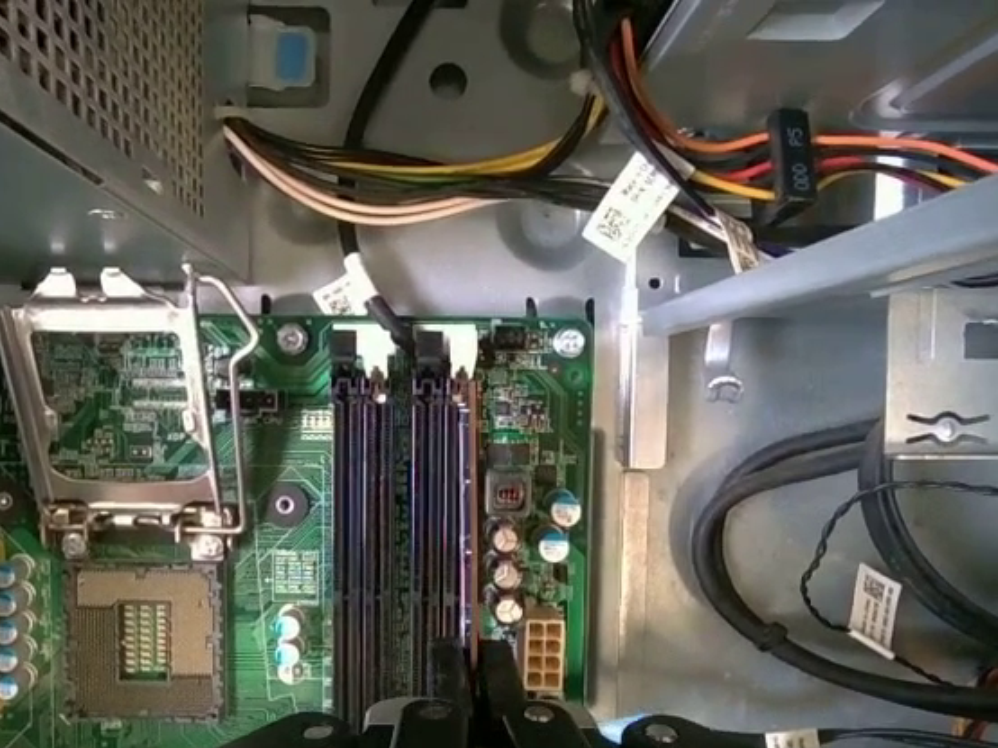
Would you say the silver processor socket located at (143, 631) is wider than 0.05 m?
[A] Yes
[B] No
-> [B] No
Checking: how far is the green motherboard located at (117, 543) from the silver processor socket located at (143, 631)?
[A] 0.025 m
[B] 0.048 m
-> [A] 0.025 m
